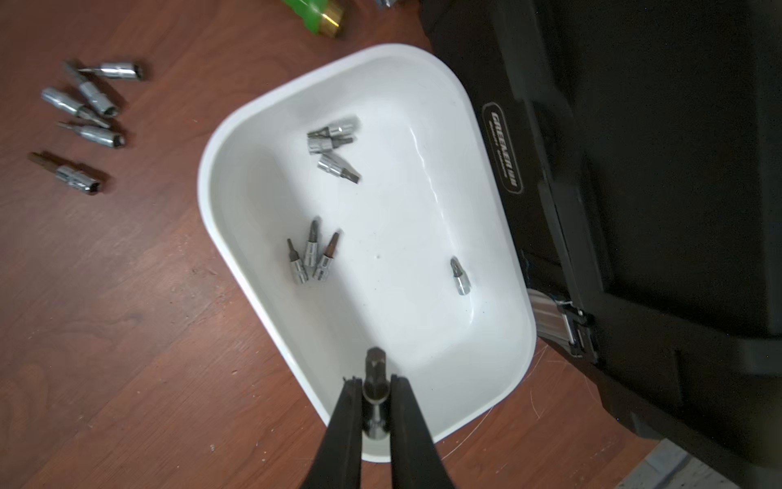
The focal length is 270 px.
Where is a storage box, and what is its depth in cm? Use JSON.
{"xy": [209, 190], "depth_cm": 14.4}
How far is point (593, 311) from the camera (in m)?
0.165
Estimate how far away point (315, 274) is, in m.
0.223
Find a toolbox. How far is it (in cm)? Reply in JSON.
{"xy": [655, 170], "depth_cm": 11.0}
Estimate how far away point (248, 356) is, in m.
0.235
